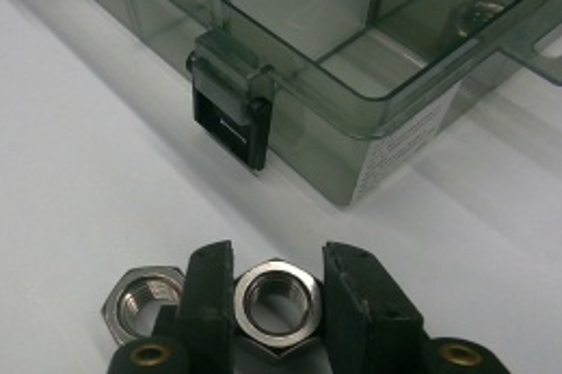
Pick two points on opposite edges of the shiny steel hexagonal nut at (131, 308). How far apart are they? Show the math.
Physical span: about 1.8 cm
Edges: (111, 331), (170, 267)
Apparent span = sqrt((170 - 111)^2 + (331 - 267)^2) = 87 px
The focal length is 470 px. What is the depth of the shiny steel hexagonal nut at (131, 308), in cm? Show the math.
Depth = focal length * physical span / apparent span = 470 * 1.8 / 87 = 9.7 cm
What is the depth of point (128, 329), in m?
0.098
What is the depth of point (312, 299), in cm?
9.2
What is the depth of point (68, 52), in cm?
16.5
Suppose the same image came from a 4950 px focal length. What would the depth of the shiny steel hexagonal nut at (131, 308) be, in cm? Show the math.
Depth = focal length * physical span / apparent span = 4950 * 1.8 / 87 = 102.4 cm
